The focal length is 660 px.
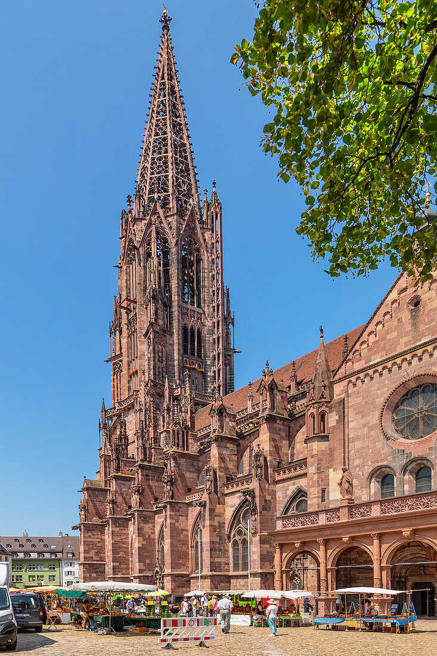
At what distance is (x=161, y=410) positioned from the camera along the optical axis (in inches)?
2394

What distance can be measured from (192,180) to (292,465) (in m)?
45.7

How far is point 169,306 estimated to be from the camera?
66.6 meters

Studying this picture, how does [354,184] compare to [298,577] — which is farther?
[298,577]

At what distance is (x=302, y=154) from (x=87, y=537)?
197 feet

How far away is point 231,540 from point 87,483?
95.0 ft

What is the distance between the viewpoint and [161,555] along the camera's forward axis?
49625 millimetres

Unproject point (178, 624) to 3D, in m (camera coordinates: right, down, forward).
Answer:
(-1.08, 7.97, 17.81)

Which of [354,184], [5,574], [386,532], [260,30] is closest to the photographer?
[260,30]

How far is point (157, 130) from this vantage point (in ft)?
250

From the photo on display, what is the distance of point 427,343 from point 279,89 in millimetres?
20350

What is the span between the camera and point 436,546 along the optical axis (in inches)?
896

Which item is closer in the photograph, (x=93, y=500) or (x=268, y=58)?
(x=268, y=58)

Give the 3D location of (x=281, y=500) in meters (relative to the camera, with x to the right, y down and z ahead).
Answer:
(3.42, 9.32, 35.84)

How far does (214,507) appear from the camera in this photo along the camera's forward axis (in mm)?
41062

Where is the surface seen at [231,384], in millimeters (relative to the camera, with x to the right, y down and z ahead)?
(1284, 5840, 67875)

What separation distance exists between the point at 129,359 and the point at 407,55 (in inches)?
2394

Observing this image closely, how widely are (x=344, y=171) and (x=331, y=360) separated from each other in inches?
1357

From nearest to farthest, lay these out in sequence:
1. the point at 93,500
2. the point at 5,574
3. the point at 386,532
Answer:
1. the point at 5,574
2. the point at 386,532
3. the point at 93,500

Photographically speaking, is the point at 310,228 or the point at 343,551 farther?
the point at 343,551

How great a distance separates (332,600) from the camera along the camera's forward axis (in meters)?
26.7

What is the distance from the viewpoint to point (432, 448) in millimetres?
25859

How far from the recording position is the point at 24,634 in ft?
75.1
